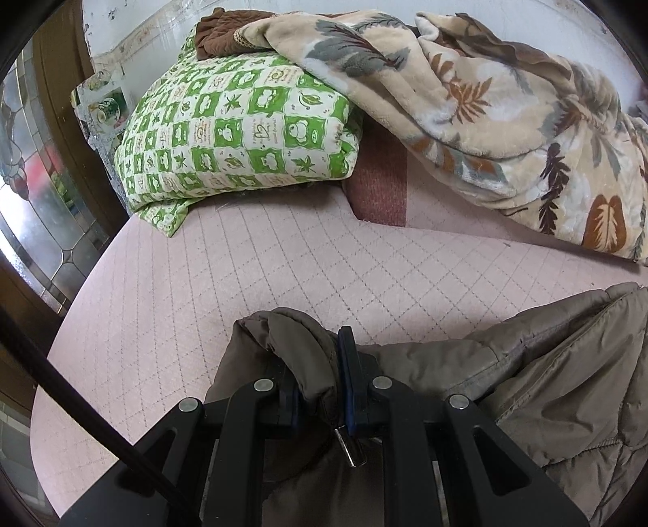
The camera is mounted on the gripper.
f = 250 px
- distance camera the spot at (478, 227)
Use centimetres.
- Around 32.7 centimetres
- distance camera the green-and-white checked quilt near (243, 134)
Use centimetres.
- Around 24.5 centimetres
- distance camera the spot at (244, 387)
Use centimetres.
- Around 7.7 centimetres
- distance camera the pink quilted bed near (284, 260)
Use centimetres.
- Around 32.1 centimetres
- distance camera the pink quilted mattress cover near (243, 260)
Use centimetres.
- Around 32.6 centimetres
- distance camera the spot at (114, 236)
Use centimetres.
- Around 67.7 centimetres
